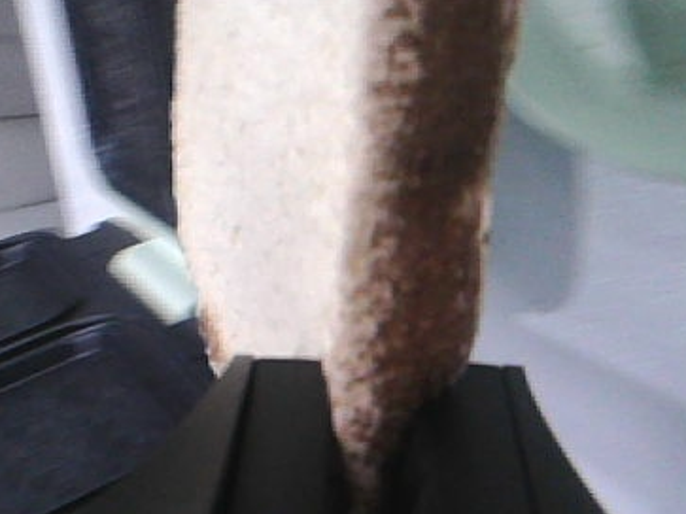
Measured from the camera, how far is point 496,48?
8.3 cm

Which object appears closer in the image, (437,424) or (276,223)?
(437,424)

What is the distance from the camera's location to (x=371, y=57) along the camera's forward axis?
83 mm

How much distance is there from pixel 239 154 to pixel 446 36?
0.228 ft

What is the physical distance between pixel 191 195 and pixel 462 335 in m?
0.09

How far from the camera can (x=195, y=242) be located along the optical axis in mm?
174

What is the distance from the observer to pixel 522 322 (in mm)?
300

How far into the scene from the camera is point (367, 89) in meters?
0.09

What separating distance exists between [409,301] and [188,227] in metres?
0.10

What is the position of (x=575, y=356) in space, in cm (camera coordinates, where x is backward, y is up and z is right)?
(-28.1, -3.0, 7.1)

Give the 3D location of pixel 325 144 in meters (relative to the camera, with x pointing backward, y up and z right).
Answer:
(-0.116, 0.014, -0.002)

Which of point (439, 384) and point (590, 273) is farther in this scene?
point (590, 273)

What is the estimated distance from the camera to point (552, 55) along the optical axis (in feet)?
0.78

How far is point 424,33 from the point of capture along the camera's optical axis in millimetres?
81

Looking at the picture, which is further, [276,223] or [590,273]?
[590,273]

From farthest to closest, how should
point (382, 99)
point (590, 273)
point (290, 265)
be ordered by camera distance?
point (590, 273), point (290, 265), point (382, 99)

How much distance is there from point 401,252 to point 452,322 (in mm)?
10

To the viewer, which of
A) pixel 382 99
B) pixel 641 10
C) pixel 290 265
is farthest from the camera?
pixel 641 10

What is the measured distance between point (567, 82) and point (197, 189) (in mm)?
110

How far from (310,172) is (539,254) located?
0.574ft

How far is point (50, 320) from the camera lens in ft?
1.28

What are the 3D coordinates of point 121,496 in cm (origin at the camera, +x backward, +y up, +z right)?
(-8.5, -2.1, -2.0)

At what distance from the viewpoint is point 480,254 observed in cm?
9.4
